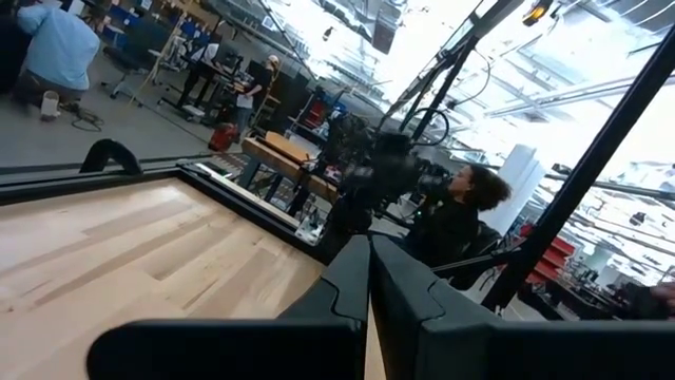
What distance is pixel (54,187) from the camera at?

Pixel (54,187) appears at a camera distance of 42.8 centimeters.

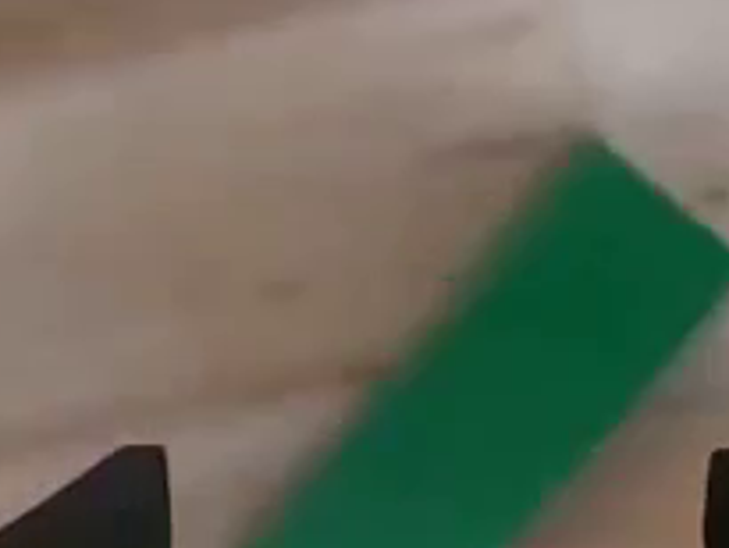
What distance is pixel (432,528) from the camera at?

Pixel (432,528) appears at a camera distance of 15.2 centimeters.

